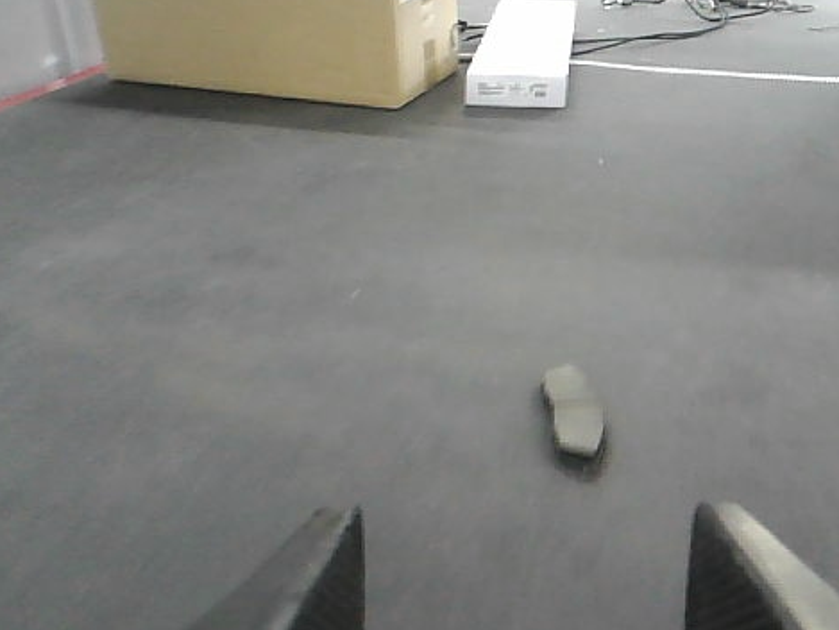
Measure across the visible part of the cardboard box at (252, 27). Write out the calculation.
Real span ≈ 49.3 cm
Edges: (101, 27), (455, 27)
Apparent span = 455 − 101 = 354 px
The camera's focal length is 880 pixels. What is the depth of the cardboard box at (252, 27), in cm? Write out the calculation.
Distance from the camera = focal length × real span ÷ apparent span = 880 × 49.3 ÷ 354 = 122.6 cm
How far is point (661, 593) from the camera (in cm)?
44.6
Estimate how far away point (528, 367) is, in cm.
62.7
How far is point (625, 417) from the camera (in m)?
0.58
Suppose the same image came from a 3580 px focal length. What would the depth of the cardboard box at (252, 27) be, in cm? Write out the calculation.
Distance from the camera = focal length × real span ÷ apparent span = 3580 × 49.3 ÷ 354 = 498.6 cm
